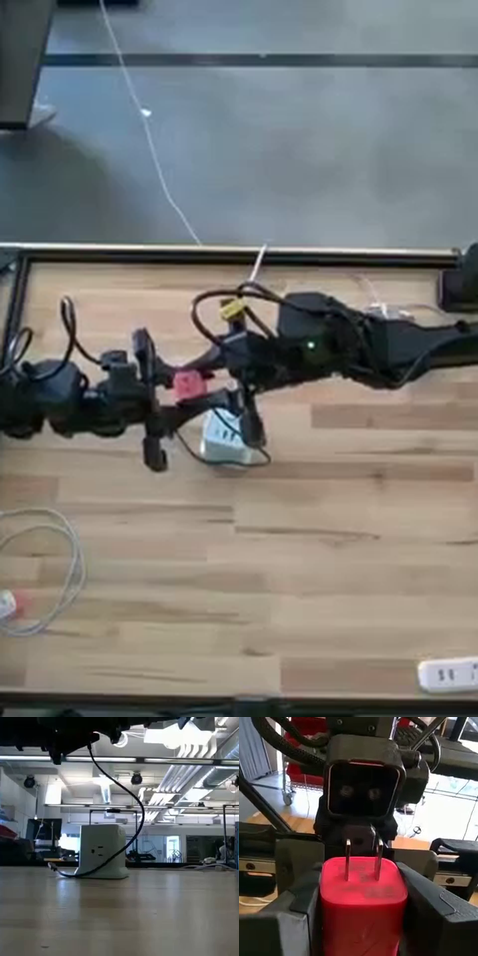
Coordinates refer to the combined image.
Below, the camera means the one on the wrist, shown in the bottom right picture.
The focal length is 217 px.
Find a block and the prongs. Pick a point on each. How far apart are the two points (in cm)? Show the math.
Block: pixel (362, 893), depth ≈ 8.2 cm
Prongs: pixel (378, 862), depth ≈ 9.0 cm
Gap across the image ≈ 1.3 cm
Depth gap = 9.0 - 8.2 = 0.8 cm
Straight-line distance = √(gap across the image² + depth gap²) = √(1.3² + 0.8²) = 1.5 cm
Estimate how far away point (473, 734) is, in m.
2.67
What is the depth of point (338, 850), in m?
0.15
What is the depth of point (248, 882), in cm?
16.2
